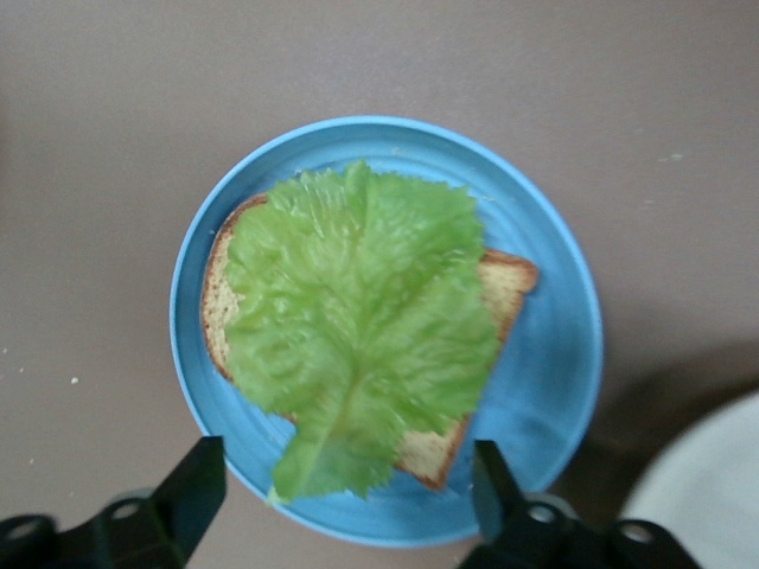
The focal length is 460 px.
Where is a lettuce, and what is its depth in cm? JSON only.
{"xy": [356, 320], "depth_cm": 18.6}
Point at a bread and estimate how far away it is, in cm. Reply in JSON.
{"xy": [505, 292], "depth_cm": 18.7}
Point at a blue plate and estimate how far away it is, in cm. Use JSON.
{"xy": [546, 356], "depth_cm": 19.7}
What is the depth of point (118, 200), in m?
0.247
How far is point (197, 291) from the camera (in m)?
0.220
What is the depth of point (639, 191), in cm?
18.8
